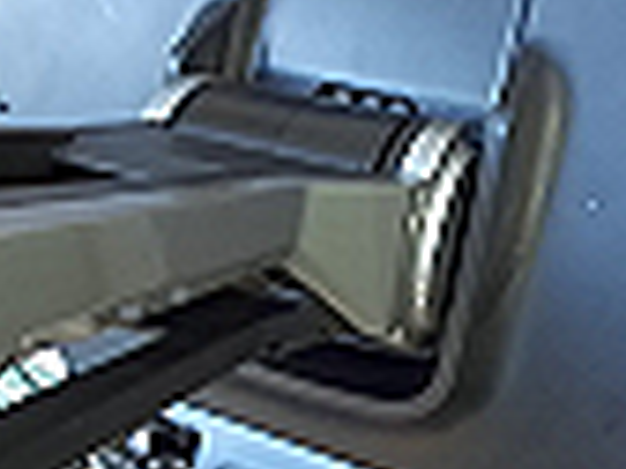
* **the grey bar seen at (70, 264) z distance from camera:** 16.3 centimeters
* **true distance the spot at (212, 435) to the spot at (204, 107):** 22.9 centimeters
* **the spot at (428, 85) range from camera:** 41.1 centimeters
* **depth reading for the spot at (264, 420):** 45.5 centimeters
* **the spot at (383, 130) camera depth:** 34.7 centimeters
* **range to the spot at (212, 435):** 47.8 centimeters
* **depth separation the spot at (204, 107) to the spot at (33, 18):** 14.9 centimeters
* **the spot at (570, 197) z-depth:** 35.6 centimeters
